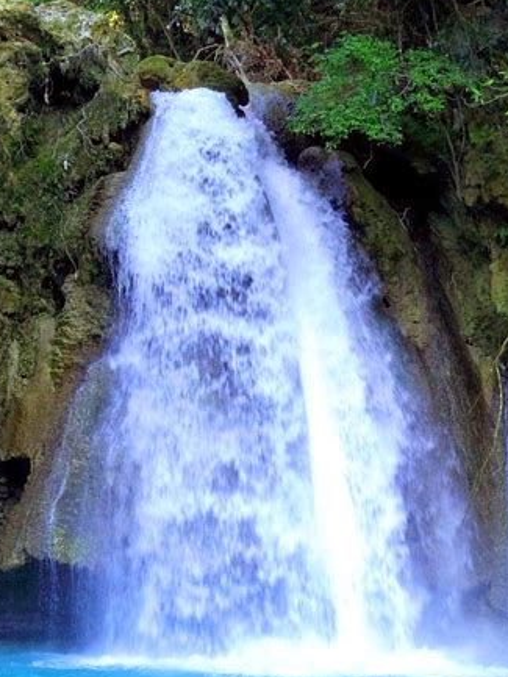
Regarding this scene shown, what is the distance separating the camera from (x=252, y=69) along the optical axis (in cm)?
1579

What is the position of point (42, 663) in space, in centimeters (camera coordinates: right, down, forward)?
(-186, 286, 854)

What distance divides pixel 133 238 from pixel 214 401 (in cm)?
208

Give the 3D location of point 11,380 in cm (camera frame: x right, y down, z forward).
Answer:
(-255, 44, 1018)

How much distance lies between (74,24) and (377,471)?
7.21 m

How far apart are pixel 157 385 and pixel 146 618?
2.31 metres

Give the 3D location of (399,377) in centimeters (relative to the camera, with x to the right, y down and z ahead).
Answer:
(159, 43, 1062)

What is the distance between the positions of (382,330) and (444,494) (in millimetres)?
1973

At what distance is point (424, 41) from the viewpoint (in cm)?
1204

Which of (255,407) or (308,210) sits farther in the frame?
(308,210)

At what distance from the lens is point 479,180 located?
10.6m

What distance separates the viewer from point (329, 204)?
1179 cm

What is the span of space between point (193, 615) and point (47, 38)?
7.58m

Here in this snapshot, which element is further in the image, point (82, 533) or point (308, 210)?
point (308, 210)

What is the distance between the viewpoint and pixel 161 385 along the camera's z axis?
32.8 ft

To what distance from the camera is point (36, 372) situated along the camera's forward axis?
33.3 feet

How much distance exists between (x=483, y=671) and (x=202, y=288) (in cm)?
476

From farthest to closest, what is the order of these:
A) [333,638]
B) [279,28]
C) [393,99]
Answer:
[279,28] → [393,99] → [333,638]

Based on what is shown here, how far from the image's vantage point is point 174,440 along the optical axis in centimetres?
974

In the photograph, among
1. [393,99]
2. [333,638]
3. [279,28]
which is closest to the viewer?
[333,638]

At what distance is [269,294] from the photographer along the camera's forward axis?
35.3 ft

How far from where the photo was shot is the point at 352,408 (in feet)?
33.9

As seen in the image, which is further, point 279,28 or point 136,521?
point 279,28
